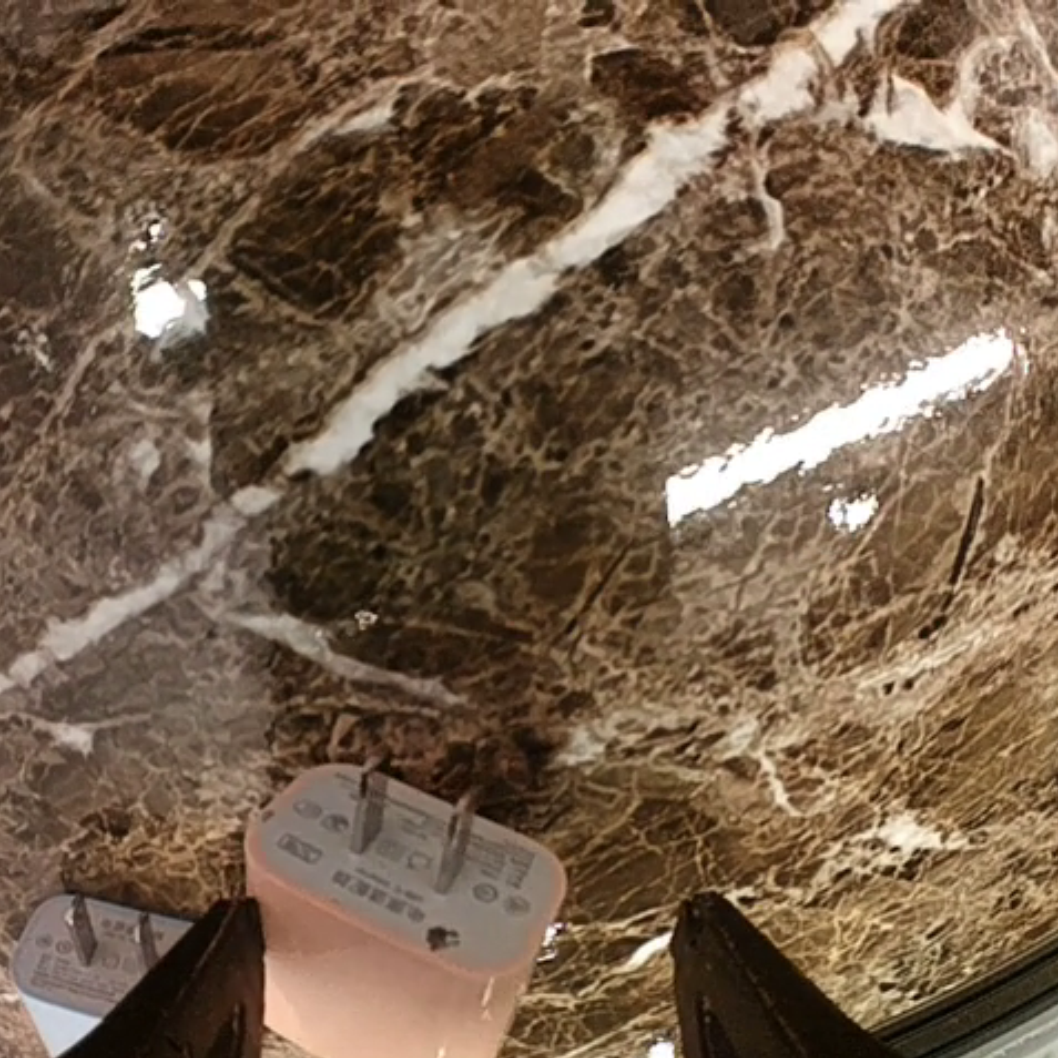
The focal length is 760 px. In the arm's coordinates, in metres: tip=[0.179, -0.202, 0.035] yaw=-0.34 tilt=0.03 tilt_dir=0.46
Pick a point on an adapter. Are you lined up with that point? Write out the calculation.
Adapter: pixel (407, 908)
Going straight down, the gripper lands at: (478, 938)
Error right in the image ≈ -0.010 m
Error up in the image ≈ 0.006 m
Image right, in the arm's axes = (cos(yaw), sin(yaw)) = (cos(-0.34), sin(-0.34)) = (0.943, -0.333)
Image up, in the arm's axes = (-sin(yaw), cos(yaw)) = (0.333, 0.943)
Move = error right · image right + error up · image up = -0.010 · (0.943, -0.333) + 0.006 · (0.333, 0.943) = (-0.007, 0.009) m
Goal = tip + move = (0.179, -0.202) + (-0.007, 0.009) = (0.172, -0.193) m
Length of the move = √((-0.007)² + 0.009²) = 0.011 m
Lined up (within 0.02 m)? 0.011 < 0.02, so yes
